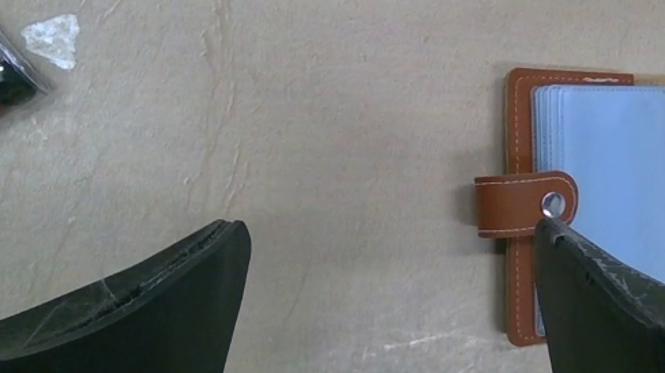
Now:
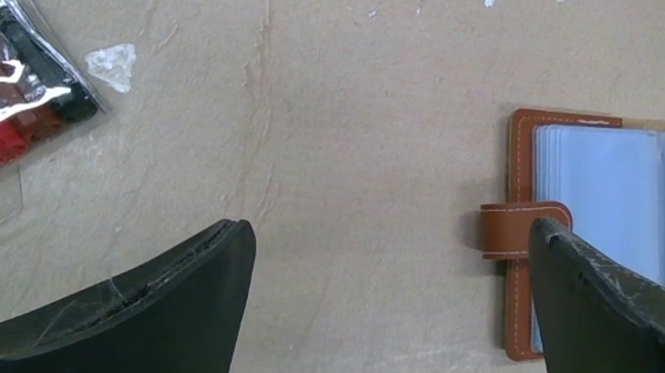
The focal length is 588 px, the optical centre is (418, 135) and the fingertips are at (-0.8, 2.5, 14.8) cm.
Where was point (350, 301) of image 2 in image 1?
[334, 288]
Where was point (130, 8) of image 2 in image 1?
out of view
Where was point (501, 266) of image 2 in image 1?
[500, 244]
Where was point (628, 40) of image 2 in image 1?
out of view
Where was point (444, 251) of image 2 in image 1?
[437, 229]
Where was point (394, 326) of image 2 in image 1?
[383, 312]
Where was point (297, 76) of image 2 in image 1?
[263, 43]
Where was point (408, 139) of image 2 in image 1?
[390, 107]
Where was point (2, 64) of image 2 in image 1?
out of view
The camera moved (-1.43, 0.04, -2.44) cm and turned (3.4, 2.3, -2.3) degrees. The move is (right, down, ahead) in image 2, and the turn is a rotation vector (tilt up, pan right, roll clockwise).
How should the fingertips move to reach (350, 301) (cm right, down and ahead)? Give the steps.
In image 1: (334, 288)
Lens distortion: small
Corrected for the turn = (334, 288) rotated by (-3.4, -2.3, 2.3) degrees = (301, 323)
Disparity in x = 301 − 350 = -49 px
Pixels from centre = 301 − 418 = -117 px
Depth = (focal length × move right − pixels from centre × move ahead) ÷ disparity = (588 × (-1.43) − (-117) × (-2.44)) ÷ (-49) = (-840.84 − 285.48) ÷ (-49) = -1126.32 ÷ (-49) = 23.0 cm
Right of the camera = (x − centre x) × depth ÷ focal length = (350 − 418) × 23.0 ÷ 588 = -2.7 cm
Down from the camera = (y − centre y) × depth ÷ focal length = (301 − 135) × 23.0 ÷ 588 = 6.5 cm
Offset = (right, down, depth) − fingertips = (-2.7, 6.5, 23.0) − (-0.8, 2.5, 14.8) = (-1.9, 4.0, 8.2) cm
Between the fingers? no
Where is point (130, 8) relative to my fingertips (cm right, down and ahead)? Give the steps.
In image 1: out of view, so can't triangulate
Depth by eye ≈ 20.9 cm
Right of the camera ≈ -10.4 cm
Down from the camera ≈ -4.5 cm
Offset = (right, down, depth) − fingertips = (-10.4, -4.5, 20.9) − (-0.8, 2.5, 14.8) = (-9.6, -7.0, 6.1) cm
Between the fingers? no
